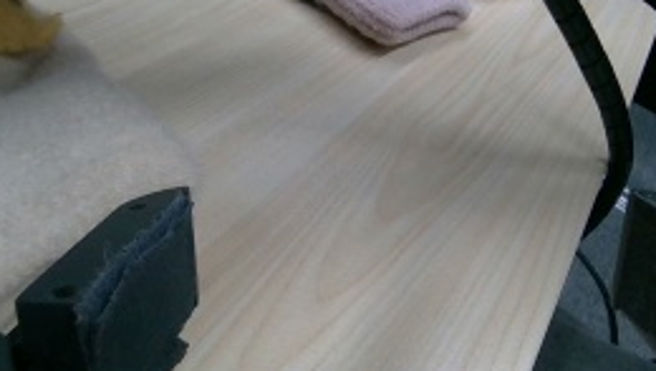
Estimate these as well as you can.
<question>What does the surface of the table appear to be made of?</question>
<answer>The table surface appears to be made of light-coloured wood or a wood-effect laminate.</answer>
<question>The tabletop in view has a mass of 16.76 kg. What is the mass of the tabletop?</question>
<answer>16.76 kg</answer>
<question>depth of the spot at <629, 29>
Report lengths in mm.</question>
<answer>~377mm</answer>
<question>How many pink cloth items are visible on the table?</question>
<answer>One</answer>
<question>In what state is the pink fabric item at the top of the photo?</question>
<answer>The pink fabric item appears to be folded.</answer>
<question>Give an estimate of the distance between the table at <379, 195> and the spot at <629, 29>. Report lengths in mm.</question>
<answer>~284mm</answer>
